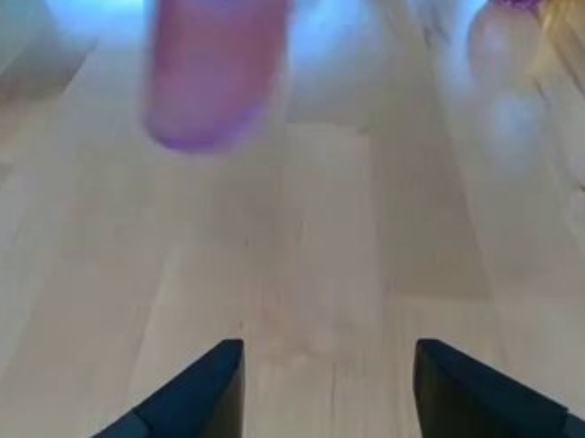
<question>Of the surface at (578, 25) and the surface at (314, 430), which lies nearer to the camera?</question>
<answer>The surface at (314, 430).</answer>
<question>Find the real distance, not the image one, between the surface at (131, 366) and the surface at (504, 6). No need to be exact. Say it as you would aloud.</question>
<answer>Seventeen inches.</answer>
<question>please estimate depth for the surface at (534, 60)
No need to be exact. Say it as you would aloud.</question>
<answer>Sixteen inches.</answer>
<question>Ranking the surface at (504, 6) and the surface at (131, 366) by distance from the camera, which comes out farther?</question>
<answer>The surface at (504, 6).</answer>
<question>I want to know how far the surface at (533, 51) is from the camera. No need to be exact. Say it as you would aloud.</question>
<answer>Seventeen inches.</answer>
